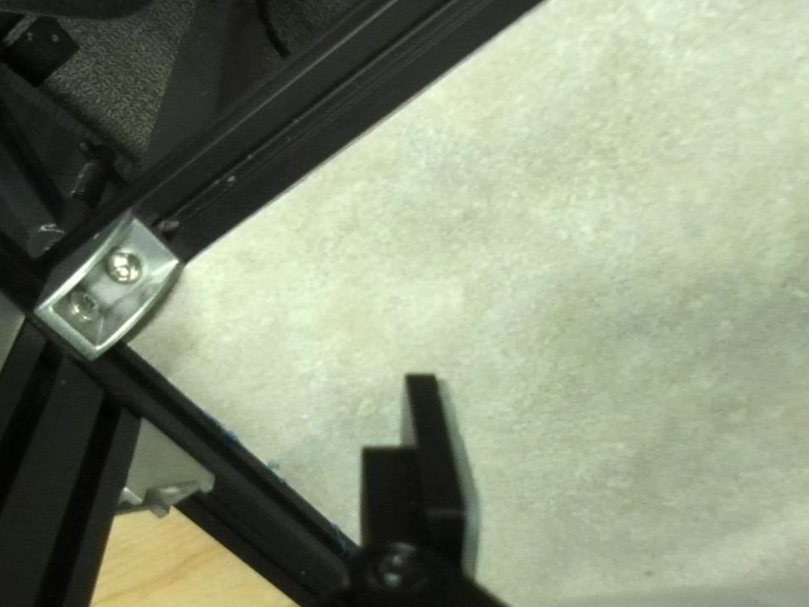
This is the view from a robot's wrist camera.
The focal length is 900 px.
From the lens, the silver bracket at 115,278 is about 0.226 m away.
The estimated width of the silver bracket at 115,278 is 0.023 m.
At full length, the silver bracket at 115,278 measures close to 0.034 m.
